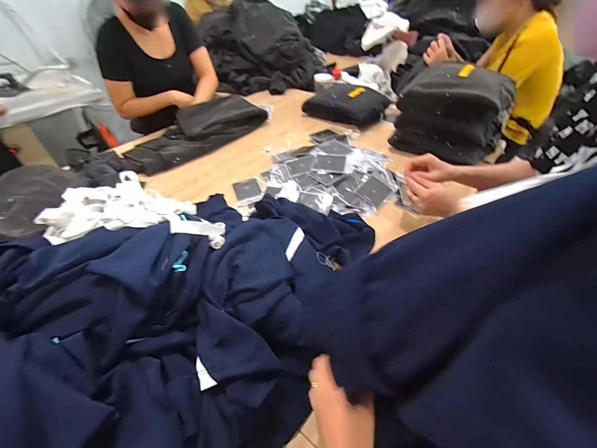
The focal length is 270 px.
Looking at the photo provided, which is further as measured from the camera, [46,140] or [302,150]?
[46,140]

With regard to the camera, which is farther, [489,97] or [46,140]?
[46,140]

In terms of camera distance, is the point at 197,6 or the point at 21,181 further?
the point at 197,6

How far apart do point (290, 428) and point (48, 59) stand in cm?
277.9

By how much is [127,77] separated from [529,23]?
1547mm

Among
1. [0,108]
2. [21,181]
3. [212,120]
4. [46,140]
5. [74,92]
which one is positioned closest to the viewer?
[21,181]

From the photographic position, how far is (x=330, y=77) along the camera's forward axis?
4.732 ft

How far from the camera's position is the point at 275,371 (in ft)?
1.363

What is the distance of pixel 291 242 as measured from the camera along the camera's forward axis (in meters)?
0.605

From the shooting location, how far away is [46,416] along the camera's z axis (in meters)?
0.305

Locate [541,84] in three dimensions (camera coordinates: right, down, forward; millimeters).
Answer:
(923, -530, 1024)

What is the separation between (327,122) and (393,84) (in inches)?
22.56

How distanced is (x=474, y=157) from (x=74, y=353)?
3.569ft

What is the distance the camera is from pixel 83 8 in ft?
5.988

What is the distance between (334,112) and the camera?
47.21 inches

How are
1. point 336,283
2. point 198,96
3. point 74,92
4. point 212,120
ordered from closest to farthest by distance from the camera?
1. point 336,283
2. point 212,120
3. point 198,96
4. point 74,92

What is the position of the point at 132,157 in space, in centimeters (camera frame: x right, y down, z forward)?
(-58.4, -23.5, 94.7)

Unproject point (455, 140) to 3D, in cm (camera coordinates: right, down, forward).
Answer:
(51.4, -27.3, 88.4)

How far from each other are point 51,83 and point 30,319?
77.62 inches

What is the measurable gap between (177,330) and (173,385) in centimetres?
8.9

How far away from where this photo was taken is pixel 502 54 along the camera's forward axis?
1020 mm

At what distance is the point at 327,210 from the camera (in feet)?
2.462

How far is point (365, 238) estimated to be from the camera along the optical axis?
2.276ft
